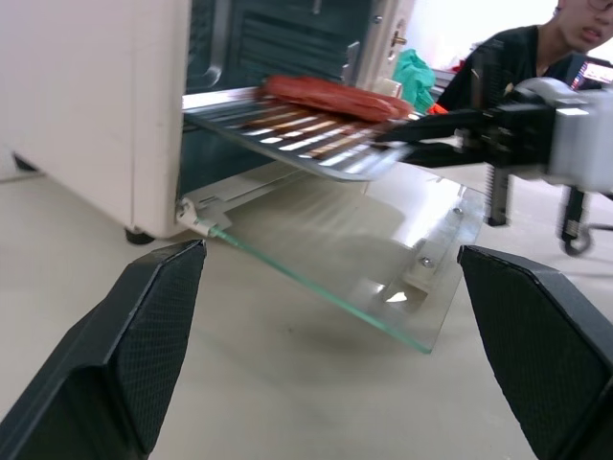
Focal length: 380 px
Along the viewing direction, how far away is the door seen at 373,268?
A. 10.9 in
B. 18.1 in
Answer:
A
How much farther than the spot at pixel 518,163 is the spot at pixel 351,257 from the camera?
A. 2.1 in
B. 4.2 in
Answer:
A
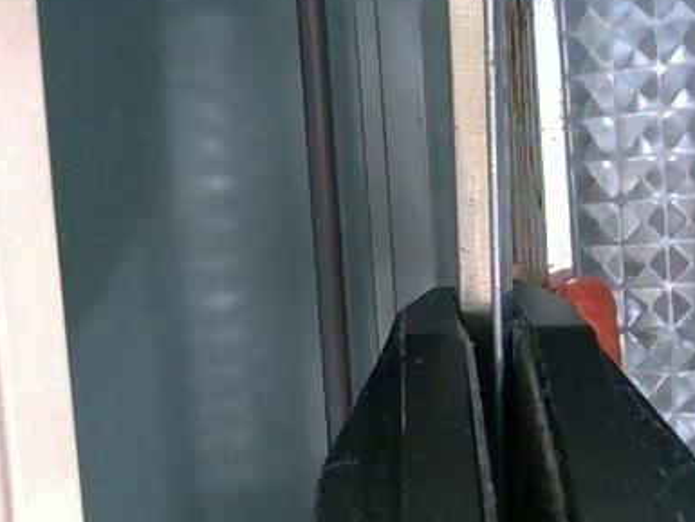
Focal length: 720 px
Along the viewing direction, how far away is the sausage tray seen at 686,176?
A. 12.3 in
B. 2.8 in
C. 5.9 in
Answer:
A
